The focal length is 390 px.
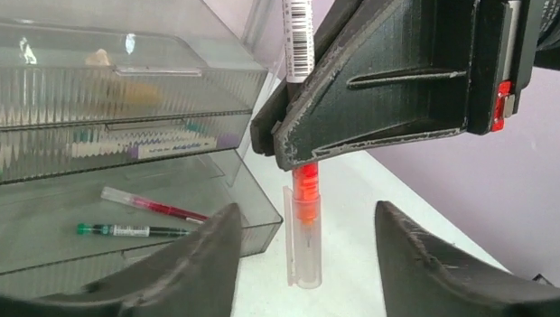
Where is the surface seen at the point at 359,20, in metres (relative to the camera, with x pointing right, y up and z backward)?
(0.028, 0.048, -0.132)

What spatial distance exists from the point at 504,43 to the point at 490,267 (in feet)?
0.291

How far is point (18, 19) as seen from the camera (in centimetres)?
39.7

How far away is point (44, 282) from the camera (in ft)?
0.922

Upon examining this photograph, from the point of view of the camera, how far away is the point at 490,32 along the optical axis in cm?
13.3

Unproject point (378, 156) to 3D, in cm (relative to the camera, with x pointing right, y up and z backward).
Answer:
(18.7, 0.3, -71.8)

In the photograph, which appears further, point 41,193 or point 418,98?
point 41,193

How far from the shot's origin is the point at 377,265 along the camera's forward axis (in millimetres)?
465

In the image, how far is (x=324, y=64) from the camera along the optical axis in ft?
0.428

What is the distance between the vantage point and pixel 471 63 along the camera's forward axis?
139 millimetres

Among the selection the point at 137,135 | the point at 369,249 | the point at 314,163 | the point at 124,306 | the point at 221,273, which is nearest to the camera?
the point at 124,306

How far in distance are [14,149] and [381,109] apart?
0.273m

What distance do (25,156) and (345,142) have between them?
0.267 metres

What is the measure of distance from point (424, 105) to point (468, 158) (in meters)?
0.518

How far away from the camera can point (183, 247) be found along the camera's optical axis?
0.101 m

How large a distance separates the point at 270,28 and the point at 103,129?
0.596m

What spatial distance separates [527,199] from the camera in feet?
1.829

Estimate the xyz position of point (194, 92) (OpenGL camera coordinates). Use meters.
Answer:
(-0.075, 0.059, -0.356)

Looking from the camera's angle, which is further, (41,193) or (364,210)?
(364,210)

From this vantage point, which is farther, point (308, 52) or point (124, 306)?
point (308, 52)

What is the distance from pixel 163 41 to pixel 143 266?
435 mm

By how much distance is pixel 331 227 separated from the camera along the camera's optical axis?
19.32 inches

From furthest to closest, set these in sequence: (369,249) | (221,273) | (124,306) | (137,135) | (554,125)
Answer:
1. (554,125)
2. (369,249)
3. (137,135)
4. (221,273)
5. (124,306)
